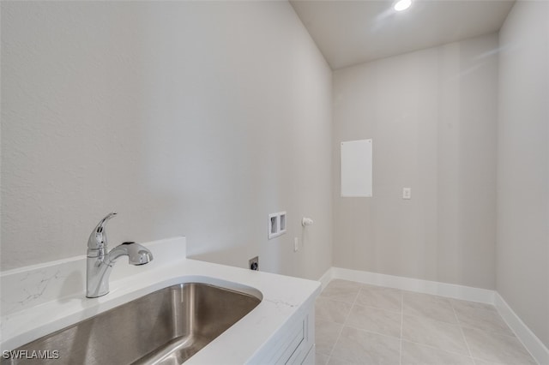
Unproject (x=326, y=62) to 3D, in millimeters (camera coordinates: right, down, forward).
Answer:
(585, -1360, 2773)

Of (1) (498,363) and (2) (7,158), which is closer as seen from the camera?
(2) (7,158)

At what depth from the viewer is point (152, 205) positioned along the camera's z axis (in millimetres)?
888

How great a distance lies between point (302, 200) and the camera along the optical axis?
2.15m

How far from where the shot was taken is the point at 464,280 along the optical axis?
2371 mm

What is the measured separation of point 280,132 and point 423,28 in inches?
66.9

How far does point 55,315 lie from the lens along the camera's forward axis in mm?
562

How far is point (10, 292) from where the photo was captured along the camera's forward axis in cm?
55

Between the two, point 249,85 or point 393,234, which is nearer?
point 249,85

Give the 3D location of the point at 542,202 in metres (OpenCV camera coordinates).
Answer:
(1.62, 0.12, 1.48)

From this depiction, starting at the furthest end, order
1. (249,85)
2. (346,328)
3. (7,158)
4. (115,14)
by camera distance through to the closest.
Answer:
(346,328), (249,85), (115,14), (7,158)

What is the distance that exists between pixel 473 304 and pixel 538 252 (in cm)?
103

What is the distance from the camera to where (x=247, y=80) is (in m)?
1.42

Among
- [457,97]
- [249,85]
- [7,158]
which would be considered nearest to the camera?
[7,158]

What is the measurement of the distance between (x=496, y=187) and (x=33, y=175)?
3.09 m

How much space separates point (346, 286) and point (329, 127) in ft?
5.88

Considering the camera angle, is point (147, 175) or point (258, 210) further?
point (258, 210)

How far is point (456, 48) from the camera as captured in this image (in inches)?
94.3

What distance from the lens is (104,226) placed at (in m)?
0.65

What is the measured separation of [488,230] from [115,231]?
9.59ft

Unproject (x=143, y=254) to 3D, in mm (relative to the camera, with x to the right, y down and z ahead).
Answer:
(-327, 181, 614)

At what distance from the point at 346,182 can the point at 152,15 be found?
243cm

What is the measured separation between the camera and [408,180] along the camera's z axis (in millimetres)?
2572
